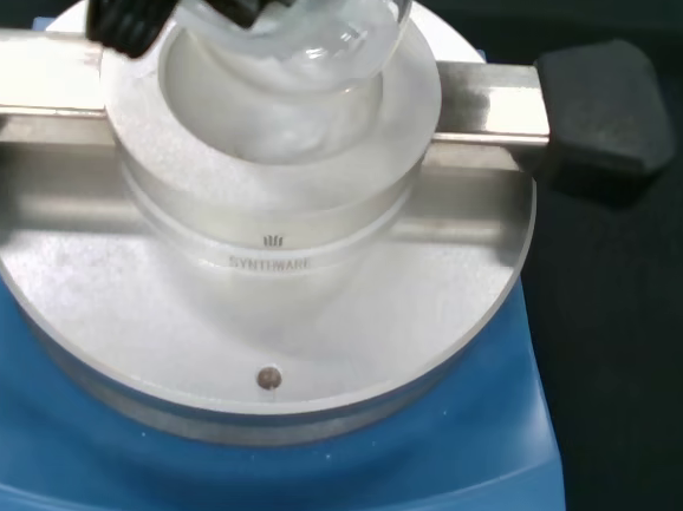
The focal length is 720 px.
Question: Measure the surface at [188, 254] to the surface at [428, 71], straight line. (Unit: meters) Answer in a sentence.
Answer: From the surface at [188, 254] to the surface at [428, 71] it is 0.073 m.

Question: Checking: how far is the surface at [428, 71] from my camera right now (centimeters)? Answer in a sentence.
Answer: Looking through the camera, the surface at [428, 71] is about 17.6 cm away.

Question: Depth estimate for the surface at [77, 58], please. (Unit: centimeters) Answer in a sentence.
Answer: From where the picture was taken, the surface at [77, 58] is about 17.2 cm away.

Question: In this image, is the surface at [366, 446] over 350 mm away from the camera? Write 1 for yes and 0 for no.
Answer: 0

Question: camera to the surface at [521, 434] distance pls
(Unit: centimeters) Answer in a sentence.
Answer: In camera coordinates, the surface at [521, 434] has a depth of 19.6 cm.

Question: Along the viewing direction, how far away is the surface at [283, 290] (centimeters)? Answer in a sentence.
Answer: Along the camera's viewing axis, the surface at [283, 290] is 17.4 cm out.

